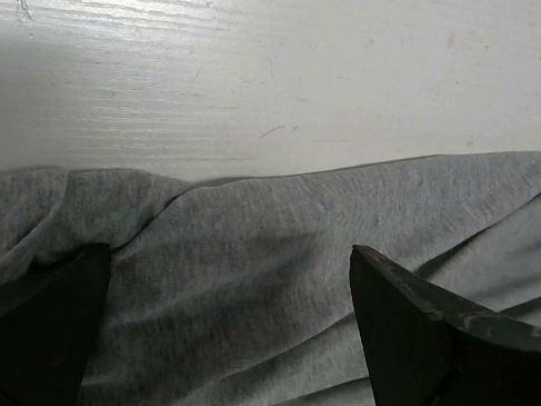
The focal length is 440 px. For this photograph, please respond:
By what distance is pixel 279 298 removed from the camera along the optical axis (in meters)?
0.176

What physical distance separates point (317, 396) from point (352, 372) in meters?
0.023

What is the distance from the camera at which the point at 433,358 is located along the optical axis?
0.085 meters

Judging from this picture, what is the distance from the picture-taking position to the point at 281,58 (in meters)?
0.156

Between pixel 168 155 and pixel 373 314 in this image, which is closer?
pixel 373 314

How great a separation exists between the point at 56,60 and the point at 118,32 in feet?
0.065

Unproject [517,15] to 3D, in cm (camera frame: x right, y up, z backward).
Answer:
(11.3, 8.6, -20.6)

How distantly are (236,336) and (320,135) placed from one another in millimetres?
86

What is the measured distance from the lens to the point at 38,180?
12.2 cm

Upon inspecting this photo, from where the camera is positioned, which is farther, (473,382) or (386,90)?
(386,90)

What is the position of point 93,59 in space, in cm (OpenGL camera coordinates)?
(-5.3, 4.3, -12.7)

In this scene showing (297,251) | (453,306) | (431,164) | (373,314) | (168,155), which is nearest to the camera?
(453,306)

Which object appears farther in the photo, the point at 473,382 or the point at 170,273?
the point at 170,273

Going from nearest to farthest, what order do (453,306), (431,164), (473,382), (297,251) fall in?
(473,382) < (453,306) < (297,251) < (431,164)

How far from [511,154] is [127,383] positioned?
21.6 cm

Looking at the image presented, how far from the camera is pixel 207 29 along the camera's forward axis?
140mm

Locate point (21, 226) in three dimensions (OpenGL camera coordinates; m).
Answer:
(-0.072, -0.007, -0.121)

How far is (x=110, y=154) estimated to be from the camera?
0.453 ft

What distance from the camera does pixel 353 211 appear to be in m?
0.183

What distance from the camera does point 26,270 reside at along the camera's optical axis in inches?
4.73

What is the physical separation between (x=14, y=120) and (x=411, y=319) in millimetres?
119

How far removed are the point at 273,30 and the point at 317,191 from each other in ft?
0.202

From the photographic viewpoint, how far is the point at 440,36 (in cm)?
18.8
